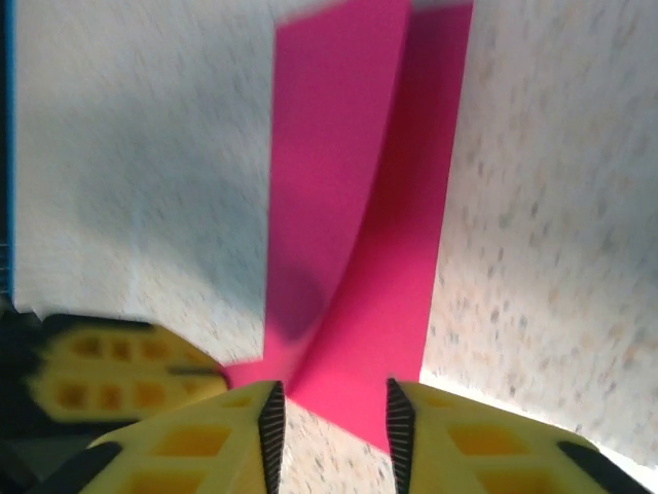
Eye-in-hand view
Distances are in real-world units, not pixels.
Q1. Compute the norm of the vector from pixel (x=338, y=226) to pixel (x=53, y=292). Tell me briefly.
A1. The distance separating pixel (x=338, y=226) and pixel (x=53, y=292) is roughly 41.6 centimeters.

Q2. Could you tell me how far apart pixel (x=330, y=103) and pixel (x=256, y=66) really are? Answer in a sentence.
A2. The vector from pixel (x=330, y=103) to pixel (x=256, y=66) has a length of 6.1 centimeters.

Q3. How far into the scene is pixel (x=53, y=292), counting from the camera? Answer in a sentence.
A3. The distance from the camera to pixel (x=53, y=292) comes out to 45.3 centimeters.

